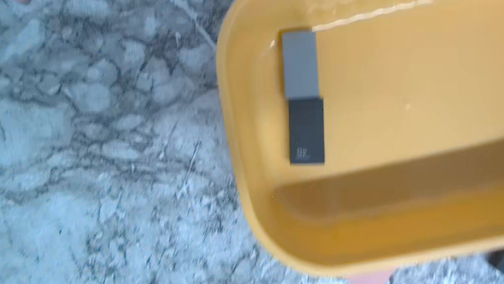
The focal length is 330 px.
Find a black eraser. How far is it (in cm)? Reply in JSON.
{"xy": [307, 114], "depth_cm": 23.1}
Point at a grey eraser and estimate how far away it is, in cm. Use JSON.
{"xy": [300, 53], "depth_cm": 23.1}
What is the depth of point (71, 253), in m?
0.26
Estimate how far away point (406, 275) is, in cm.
23.9
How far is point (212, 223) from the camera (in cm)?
24.8
